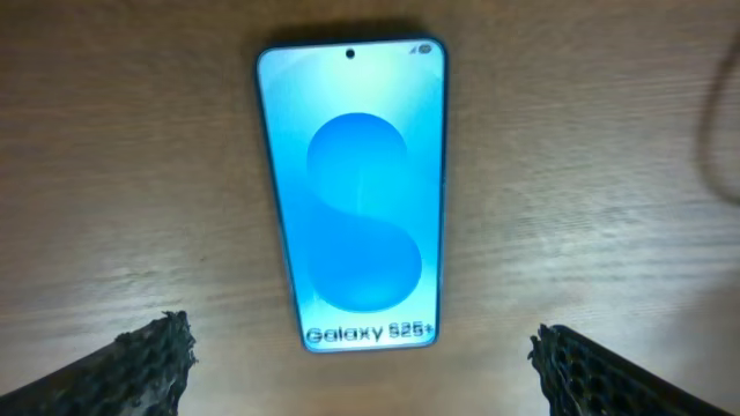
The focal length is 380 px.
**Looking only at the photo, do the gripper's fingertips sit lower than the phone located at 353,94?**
Yes.

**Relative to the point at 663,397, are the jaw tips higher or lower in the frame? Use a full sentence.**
The jaw tips are higher in the frame.

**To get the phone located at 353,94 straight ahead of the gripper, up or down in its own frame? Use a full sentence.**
In the end effector's frame, pointing straight at the phone located at 353,94 requires the gripper to move up.

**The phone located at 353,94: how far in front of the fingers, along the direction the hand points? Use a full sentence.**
Counting only the direction the gripper points, the phone located at 353,94 is ahead of the jaw tips by 3.5 in.

